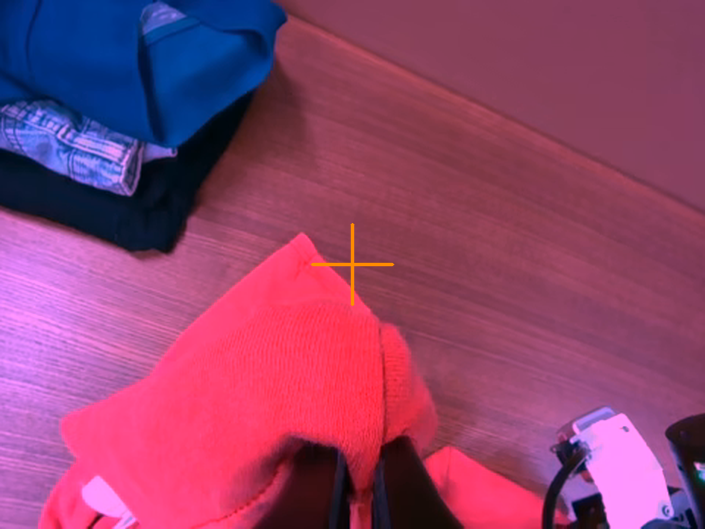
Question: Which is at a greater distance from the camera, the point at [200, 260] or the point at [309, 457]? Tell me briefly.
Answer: The point at [200, 260] is further.

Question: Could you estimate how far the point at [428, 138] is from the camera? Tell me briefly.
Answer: 50.0 cm, roughly.

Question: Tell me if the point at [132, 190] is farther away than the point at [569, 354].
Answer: No.

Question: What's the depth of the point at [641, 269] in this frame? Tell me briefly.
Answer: Its depth is about 52.7 cm.

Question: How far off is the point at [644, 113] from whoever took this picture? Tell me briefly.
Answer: 48.2 cm or so.

